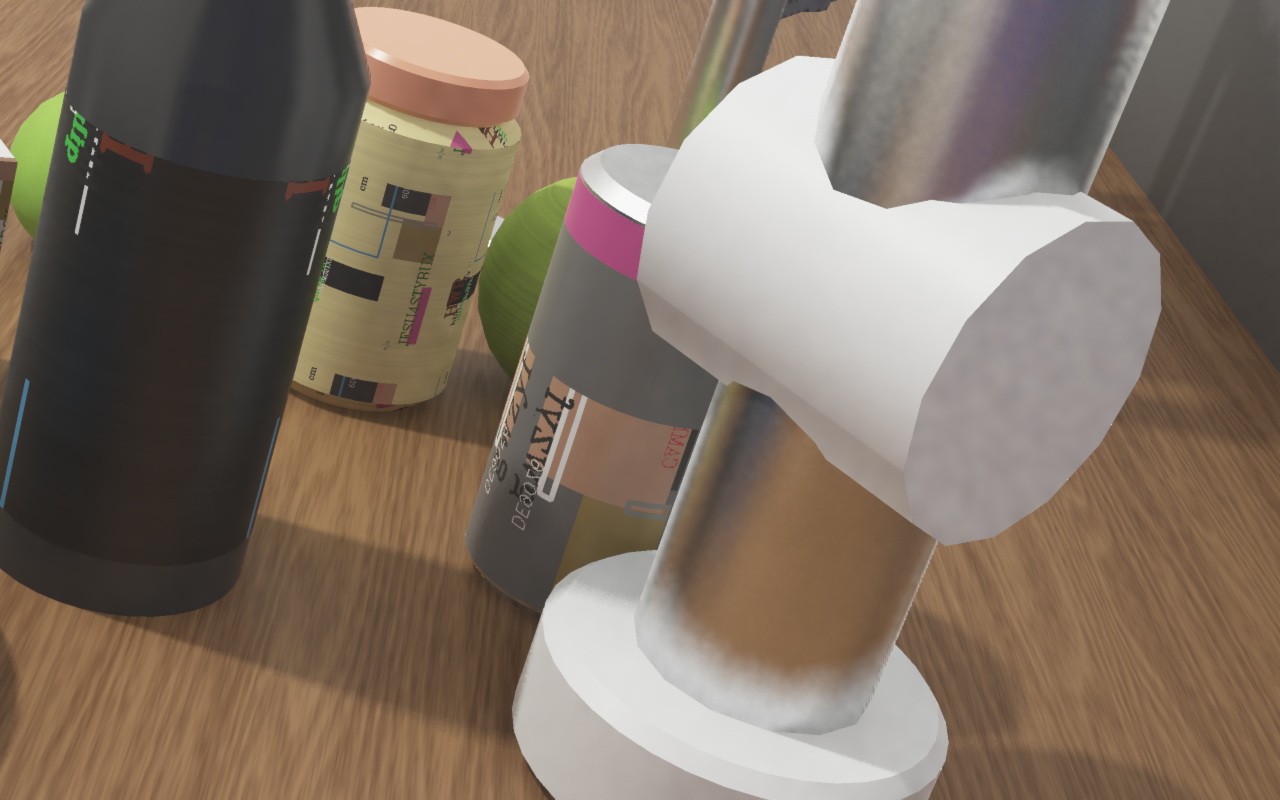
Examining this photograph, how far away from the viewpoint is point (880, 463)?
1.403ft

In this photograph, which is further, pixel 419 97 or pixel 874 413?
pixel 419 97

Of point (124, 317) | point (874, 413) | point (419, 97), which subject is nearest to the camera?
point (874, 413)

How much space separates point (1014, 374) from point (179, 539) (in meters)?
0.20

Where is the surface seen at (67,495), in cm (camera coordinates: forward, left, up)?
(48.7, 13.6, -2.3)

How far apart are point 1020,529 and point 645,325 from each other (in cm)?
24.3

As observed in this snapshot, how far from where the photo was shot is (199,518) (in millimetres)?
497

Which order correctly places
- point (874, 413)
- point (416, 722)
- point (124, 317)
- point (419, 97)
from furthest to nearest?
point (419, 97), point (416, 722), point (124, 317), point (874, 413)

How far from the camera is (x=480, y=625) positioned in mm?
548

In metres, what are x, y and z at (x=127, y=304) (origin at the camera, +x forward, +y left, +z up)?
(0.466, 0.116, 0.022)

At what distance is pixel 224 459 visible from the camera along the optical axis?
49.3 cm

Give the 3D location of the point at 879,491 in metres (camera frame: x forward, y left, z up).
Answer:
(0.438, -0.051, -0.020)

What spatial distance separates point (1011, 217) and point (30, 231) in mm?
359

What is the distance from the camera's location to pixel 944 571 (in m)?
0.67

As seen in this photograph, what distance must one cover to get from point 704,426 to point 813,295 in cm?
6.2

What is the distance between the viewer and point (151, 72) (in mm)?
445

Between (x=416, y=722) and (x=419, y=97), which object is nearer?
(x=416, y=722)

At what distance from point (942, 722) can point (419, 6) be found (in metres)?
0.67

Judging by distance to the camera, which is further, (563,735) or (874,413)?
(563,735)

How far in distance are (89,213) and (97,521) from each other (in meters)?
0.08

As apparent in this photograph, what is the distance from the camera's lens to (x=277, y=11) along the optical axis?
1.474ft

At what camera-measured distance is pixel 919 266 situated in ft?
1.37

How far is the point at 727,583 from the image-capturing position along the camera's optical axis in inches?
18.45
